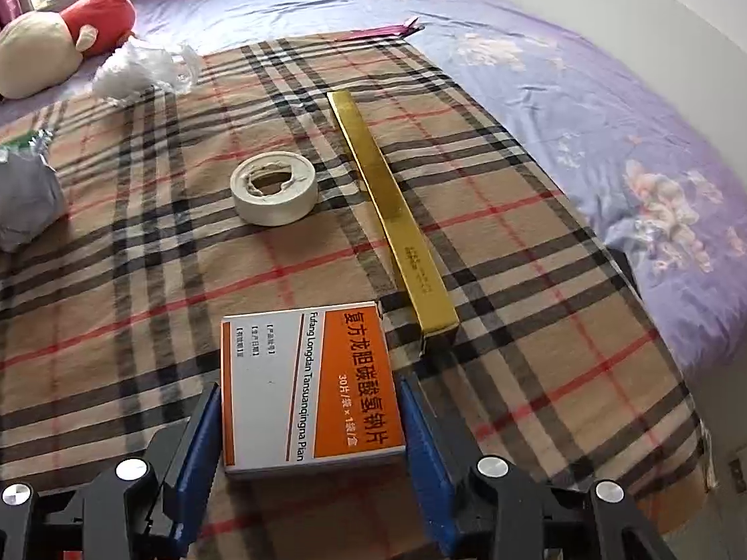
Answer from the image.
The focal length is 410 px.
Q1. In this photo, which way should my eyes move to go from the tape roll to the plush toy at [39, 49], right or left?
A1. Left.

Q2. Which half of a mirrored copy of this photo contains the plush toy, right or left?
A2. Right.

